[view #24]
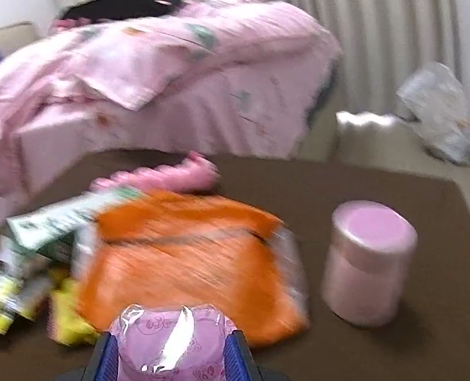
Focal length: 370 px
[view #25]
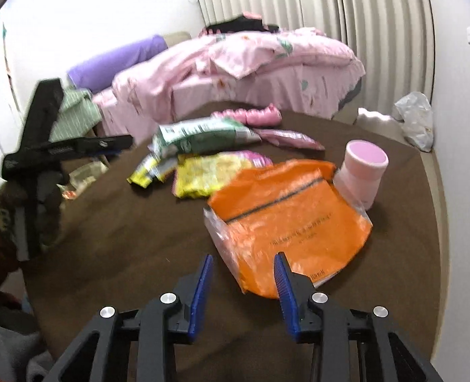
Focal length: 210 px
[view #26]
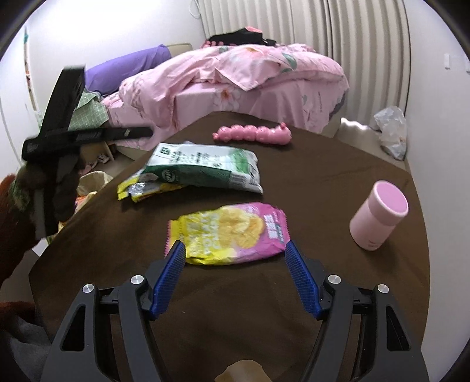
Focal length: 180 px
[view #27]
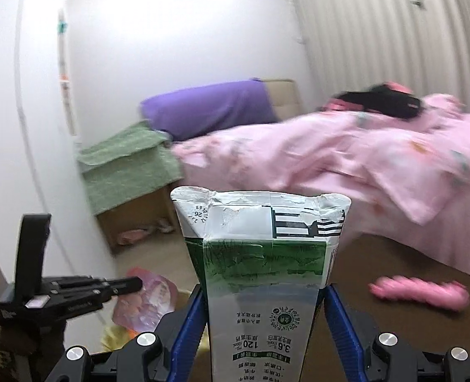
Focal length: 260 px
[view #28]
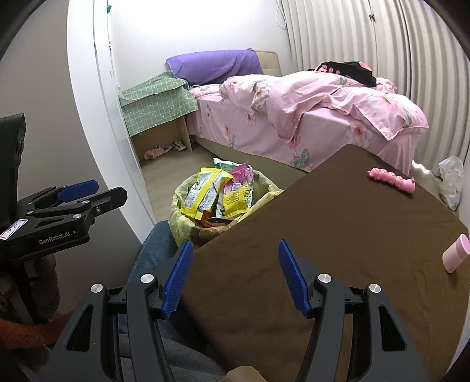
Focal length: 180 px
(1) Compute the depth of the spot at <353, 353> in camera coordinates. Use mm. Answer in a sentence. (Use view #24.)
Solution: Measured from the camera, the spot at <353, 353> is 210 millimetres away.
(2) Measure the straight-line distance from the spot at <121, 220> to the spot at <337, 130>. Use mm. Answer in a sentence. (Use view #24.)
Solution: The segment joining the spot at <121, 220> and the spot at <337, 130> has a length of 1735 millimetres.
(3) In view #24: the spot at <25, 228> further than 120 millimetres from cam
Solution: yes
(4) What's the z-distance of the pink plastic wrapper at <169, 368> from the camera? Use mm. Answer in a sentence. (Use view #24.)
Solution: The pink plastic wrapper at <169, 368> sits 118 millimetres from the camera.
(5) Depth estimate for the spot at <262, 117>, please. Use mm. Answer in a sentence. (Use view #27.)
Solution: The distance between the lens and the spot at <262, 117> is 2296 millimetres.
